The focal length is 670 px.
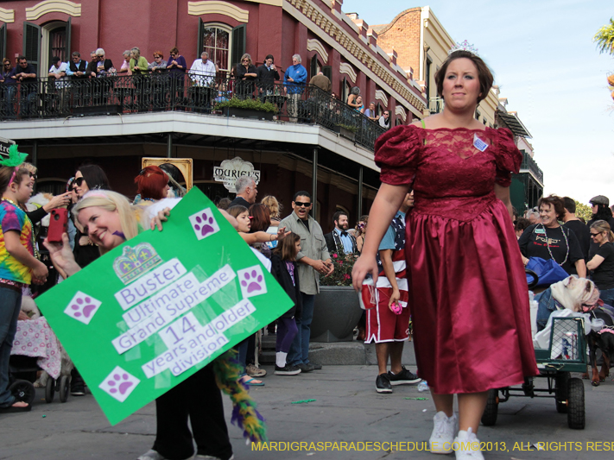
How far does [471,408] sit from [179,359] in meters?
1.42

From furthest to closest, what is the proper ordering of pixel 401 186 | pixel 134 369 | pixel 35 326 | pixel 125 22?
1. pixel 125 22
2. pixel 35 326
3. pixel 401 186
4. pixel 134 369

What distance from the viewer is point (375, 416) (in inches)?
184

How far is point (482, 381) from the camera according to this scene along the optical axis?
320 centimetres

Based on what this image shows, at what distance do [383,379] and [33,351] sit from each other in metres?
3.04

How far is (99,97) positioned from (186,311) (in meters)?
15.1

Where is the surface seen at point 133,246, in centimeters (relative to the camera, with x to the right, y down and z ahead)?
(-81, 8, 313)

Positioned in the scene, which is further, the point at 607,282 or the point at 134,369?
the point at 607,282

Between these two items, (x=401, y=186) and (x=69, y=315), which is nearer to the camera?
(x=69, y=315)

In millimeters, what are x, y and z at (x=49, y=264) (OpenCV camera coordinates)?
(-2549, 342, 6646)

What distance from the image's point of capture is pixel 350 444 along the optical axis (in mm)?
3716

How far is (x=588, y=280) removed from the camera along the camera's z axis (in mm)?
5405

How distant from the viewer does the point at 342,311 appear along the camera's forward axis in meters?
8.87

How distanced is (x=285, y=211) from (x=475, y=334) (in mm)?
17757

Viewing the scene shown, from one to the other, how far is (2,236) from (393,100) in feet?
88.7

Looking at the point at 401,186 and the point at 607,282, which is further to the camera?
the point at 607,282

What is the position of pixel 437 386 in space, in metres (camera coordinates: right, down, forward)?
(0.65, 0.78, 3.34)

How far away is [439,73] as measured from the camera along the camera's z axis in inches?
147

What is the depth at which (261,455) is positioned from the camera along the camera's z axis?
138 inches

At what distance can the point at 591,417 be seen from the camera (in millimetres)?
4728

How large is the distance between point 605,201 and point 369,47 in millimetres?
18617

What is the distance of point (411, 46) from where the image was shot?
114 ft

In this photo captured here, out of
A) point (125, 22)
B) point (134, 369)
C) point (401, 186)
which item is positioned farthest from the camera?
point (125, 22)
